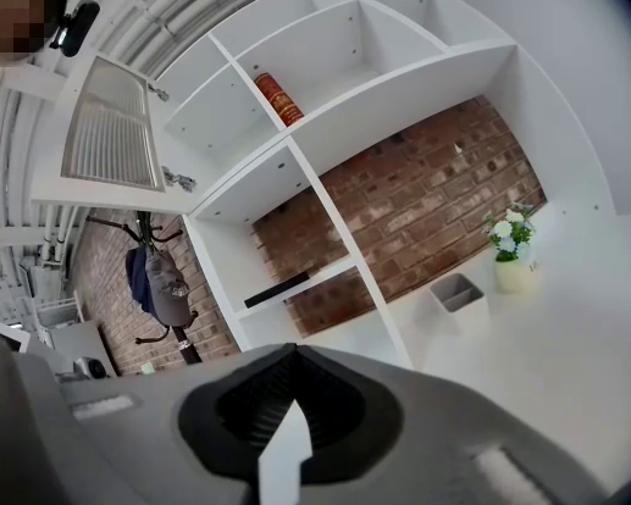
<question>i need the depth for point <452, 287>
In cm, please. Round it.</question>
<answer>41 cm.</answer>
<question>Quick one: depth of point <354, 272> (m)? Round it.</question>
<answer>0.61 m.</answer>
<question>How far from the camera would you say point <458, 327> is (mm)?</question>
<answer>344 mm.</answer>
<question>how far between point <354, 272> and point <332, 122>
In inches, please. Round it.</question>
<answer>17 in.</answer>
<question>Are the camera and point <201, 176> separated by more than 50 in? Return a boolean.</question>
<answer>False</answer>
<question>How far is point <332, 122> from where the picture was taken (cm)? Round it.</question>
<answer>34 cm.</answer>
